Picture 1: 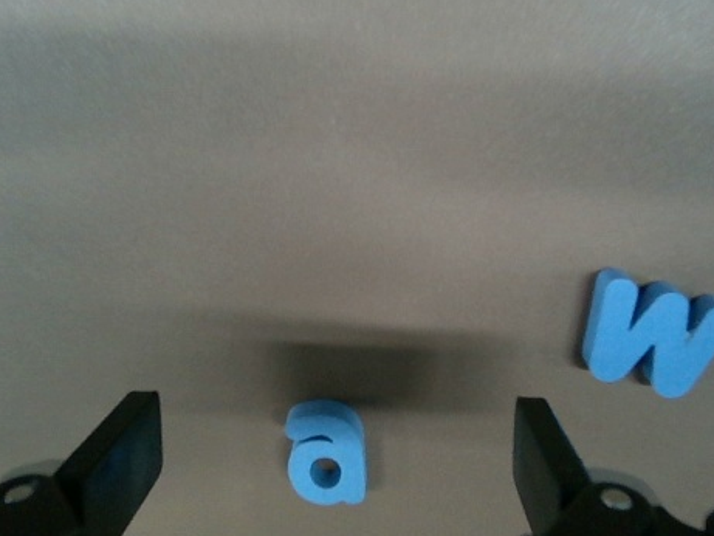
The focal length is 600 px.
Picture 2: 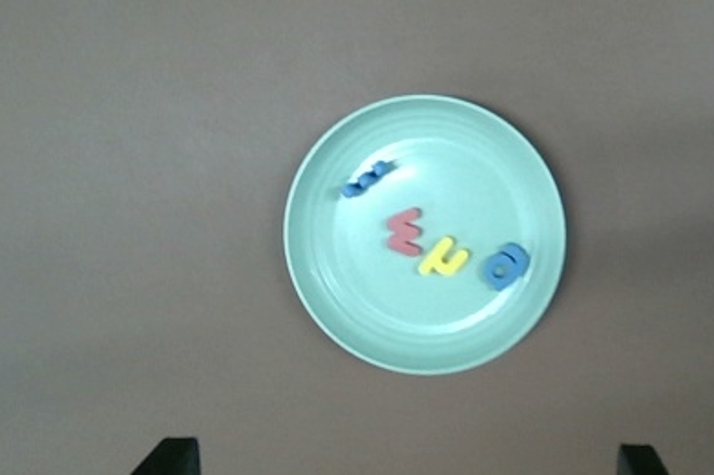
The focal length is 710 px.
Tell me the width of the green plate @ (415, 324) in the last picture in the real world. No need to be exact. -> 20 cm.
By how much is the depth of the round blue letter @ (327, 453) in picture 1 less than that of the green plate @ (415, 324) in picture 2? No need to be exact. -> 34 cm.
